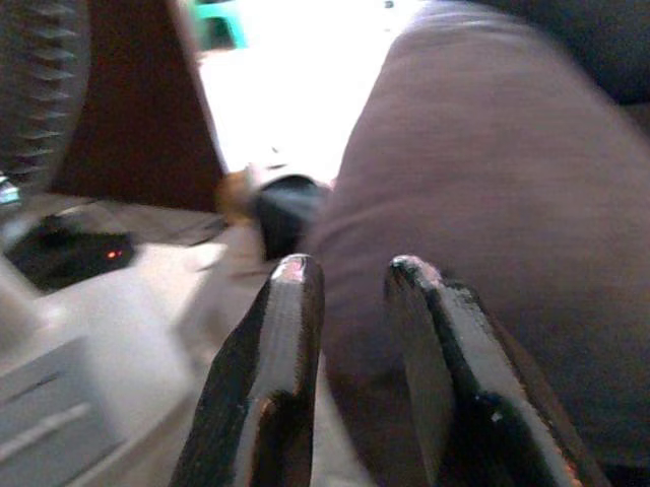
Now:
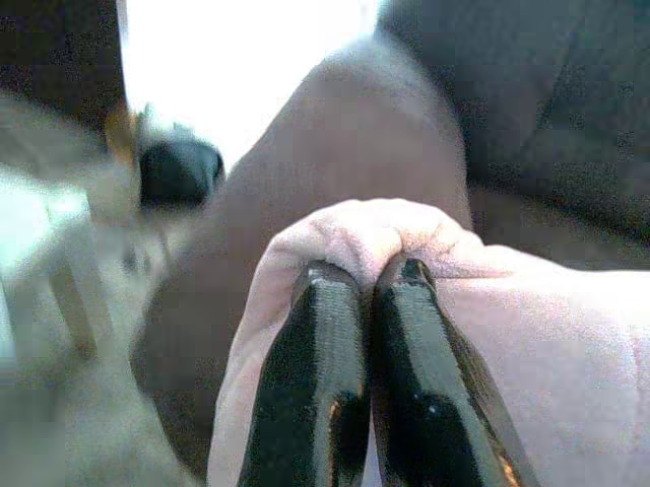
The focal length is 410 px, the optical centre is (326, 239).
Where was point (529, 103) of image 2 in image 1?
out of view
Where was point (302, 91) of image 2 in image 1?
[383, 60]
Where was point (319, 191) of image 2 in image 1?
[432, 111]
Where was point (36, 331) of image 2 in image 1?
hidden
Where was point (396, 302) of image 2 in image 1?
on the gripper
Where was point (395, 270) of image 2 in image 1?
on the gripper
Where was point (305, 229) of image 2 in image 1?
moved
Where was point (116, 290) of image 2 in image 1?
hidden
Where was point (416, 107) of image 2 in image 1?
[508, 32]
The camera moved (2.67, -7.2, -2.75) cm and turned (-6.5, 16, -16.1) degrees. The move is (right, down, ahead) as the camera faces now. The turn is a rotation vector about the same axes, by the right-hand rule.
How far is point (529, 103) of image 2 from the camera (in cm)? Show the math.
Same point in image 1: out of view, so can't triangulate
Estimated depth ≈ 59.9 cm
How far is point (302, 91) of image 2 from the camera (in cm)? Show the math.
Same point in image 1: (383, 60)
Lens distortion: small
With the camera's turn undone = (383, 60) rotated by (6.5, -16, 16.1) degrees = (325, 14)
Disparity in y = 14 - 91 = -77 px
Pixels from centre = 14 - 239 = -225 px
Depth = (focal length · move down - pixels from centre · move ahead) / disparity = (410 · (-7.2) - (-225) · (-2.75)) / (-77) = (-2952 - 618.75) / (-77) = -3570.75 / (-77) = 46.4 cm
